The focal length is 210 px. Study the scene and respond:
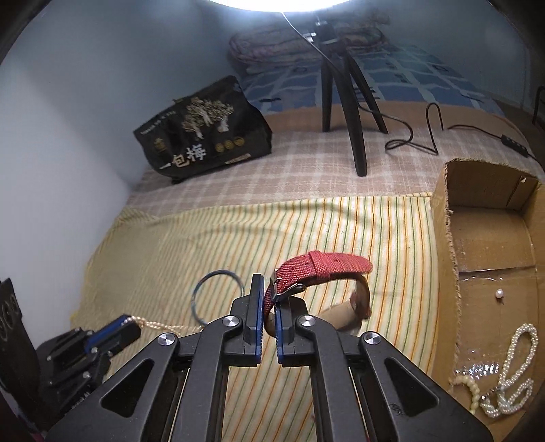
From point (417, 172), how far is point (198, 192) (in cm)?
34.4

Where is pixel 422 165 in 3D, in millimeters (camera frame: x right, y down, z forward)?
(206, -82, 217)

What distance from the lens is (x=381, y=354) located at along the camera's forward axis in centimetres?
5.5

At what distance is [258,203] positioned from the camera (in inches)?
11.09

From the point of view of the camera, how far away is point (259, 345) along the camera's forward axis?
69 mm

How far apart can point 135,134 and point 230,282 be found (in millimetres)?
336

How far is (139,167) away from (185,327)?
0.492 metres

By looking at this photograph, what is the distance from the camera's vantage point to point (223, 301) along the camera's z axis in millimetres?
216

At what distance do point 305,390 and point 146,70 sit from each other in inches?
32.45

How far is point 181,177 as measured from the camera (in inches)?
15.47

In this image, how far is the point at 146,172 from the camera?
1.668ft

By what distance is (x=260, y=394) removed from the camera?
0.477 ft

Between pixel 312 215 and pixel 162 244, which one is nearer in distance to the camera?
pixel 312 215

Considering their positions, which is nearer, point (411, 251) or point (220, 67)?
point (411, 251)

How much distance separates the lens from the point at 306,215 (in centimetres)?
23.7

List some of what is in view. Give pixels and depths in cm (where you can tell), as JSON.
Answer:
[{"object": "red strap watch", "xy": [320, 269], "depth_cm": 8.4}, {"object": "open cardboard box", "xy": [491, 238]}, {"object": "loose pearl", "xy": [500, 293]}]

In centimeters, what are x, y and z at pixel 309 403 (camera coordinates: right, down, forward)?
(3.4, 15.1, 12.8)

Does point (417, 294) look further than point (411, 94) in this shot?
No
